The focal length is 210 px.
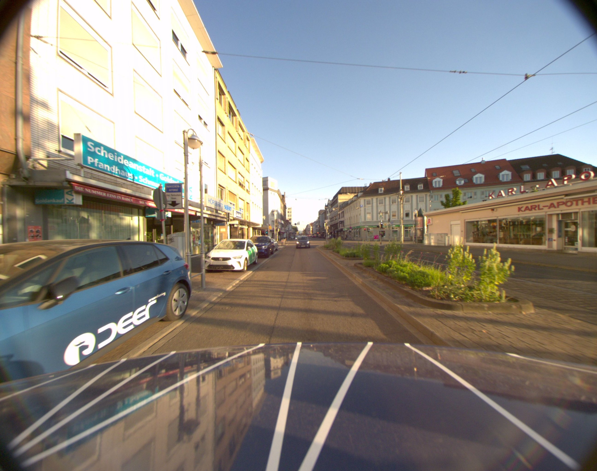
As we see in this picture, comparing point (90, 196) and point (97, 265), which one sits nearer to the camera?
point (97, 265)

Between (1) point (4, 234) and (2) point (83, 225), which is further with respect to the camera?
(2) point (83, 225)

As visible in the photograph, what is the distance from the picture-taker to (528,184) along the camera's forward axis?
40.6m

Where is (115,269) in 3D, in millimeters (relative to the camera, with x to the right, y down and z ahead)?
(-2550, 434, 2906)

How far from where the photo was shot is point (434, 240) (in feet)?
79.2

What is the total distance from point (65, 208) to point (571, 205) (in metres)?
23.1

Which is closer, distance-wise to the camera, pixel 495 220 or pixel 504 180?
pixel 495 220

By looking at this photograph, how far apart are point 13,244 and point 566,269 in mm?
18062

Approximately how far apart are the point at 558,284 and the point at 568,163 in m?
58.7

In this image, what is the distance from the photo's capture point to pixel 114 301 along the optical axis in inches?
104

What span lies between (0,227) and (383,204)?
54.7 metres

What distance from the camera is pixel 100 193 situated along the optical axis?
6.31 m

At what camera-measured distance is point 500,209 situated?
54.1ft

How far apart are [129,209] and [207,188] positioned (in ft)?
28.4

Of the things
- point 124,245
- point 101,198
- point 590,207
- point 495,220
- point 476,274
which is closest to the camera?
point 476,274

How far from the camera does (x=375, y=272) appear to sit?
7862 millimetres

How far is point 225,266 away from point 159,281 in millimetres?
5052

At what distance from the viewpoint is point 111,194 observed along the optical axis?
6524 millimetres

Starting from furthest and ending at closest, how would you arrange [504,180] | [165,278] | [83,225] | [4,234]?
1. [504,180]
2. [83,225]
3. [4,234]
4. [165,278]

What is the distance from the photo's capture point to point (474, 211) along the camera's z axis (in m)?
18.9

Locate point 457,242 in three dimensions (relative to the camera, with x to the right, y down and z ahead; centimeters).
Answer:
(1609, 53, 2134)

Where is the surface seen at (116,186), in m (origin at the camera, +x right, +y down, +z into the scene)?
(-7.40, -2.05, 8.46)

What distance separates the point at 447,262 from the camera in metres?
5.30
